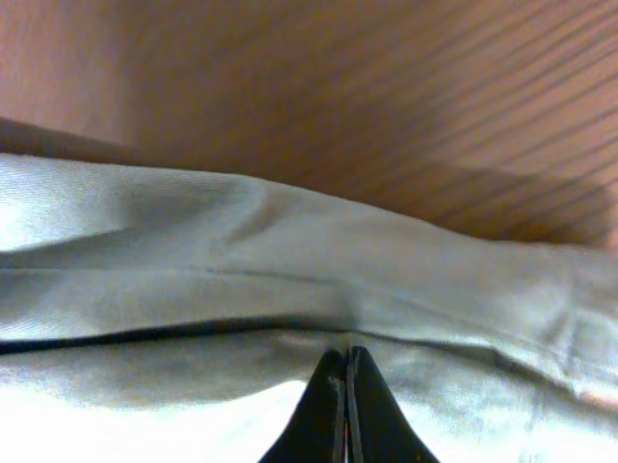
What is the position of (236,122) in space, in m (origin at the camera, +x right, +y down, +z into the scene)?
(-0.014, -0.022, 0.085)

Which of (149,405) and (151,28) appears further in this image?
(149,405)

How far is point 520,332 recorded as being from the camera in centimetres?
9.8

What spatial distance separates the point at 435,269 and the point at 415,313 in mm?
12

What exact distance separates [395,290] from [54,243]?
2.99 inches

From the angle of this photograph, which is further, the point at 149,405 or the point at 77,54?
the point at 149,405

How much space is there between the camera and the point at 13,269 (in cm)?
9.8

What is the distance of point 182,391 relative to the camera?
10.4cm

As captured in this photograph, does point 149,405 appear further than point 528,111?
Yes

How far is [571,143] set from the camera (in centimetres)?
8.5

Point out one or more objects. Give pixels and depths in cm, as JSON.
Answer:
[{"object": "pale cloth", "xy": [321, 283], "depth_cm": 9.5}]

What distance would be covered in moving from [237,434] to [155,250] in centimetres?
5.3

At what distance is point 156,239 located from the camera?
0.09 metres

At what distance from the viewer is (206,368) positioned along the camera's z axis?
0.334 feet

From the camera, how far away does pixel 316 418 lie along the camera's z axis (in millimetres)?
67

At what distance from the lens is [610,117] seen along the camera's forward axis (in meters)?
0.08

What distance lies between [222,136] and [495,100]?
0.185 ft

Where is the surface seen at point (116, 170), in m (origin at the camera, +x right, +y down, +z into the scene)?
(-0.039, -0.012, 0.088)
